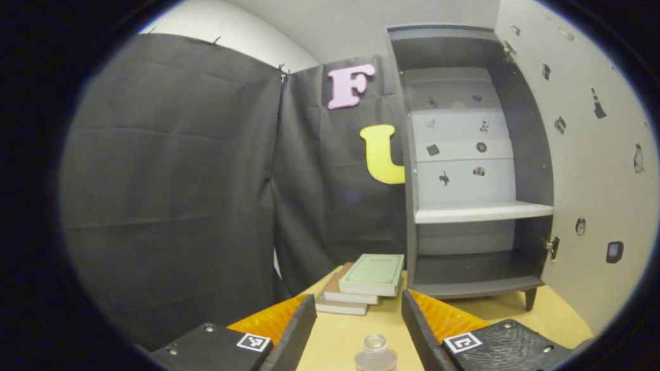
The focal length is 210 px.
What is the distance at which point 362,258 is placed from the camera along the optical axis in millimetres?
743

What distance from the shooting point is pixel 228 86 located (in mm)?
899

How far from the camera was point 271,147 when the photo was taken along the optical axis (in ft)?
3.783

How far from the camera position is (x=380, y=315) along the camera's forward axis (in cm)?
47.6

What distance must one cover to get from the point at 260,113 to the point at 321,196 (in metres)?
0.674

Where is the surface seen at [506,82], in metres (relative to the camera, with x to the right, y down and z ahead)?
(0.579, -0.424, 0.400)

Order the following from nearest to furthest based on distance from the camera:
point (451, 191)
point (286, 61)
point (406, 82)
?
point (451, 191) < point (406, 82) < point (286, 61)

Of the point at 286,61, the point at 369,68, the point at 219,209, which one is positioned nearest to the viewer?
the point at 219,209

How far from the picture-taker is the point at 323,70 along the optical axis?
3.768ft

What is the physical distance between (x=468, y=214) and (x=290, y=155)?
93.9cm

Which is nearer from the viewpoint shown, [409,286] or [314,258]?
[409,286]

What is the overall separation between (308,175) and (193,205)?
1.960 feet

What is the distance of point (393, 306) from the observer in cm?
51.4

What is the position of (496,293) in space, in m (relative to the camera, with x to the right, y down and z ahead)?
(0.378, 0.289, 0.284)

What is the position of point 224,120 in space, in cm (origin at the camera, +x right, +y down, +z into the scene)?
(-55.4, -37.5, 89.4)

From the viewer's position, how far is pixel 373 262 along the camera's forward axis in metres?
0.679

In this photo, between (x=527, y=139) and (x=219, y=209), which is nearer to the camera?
(x=527, y=139)

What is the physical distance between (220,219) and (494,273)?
1059mm

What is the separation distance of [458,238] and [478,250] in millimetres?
100

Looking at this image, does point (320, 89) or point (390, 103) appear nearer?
point (390, 103)

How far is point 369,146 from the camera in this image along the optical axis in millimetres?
947

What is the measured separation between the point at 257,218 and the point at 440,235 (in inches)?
33.78

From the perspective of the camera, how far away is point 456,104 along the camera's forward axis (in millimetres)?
619
